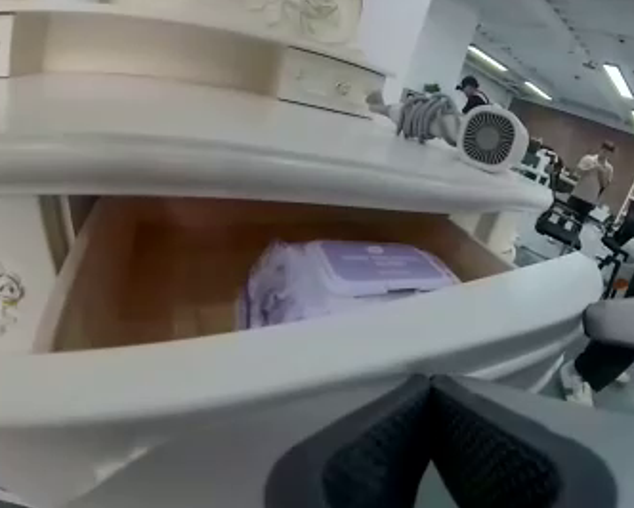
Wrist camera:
pixel (562,94) range from camera: 2.9 m
depth to pixel (520,92): 3.4 m
pixel (550,233) depth (from camera): 2.1 m
camera-nearest of pixel (191,176) and pixel (495,170): pixel (191,176)
pixel (550,233) distance from pixel (520,92): 3.0 m
pixel (604,18) z distance from camera: 1.3 m
pixel (633,56) observed depth: 1.5 m
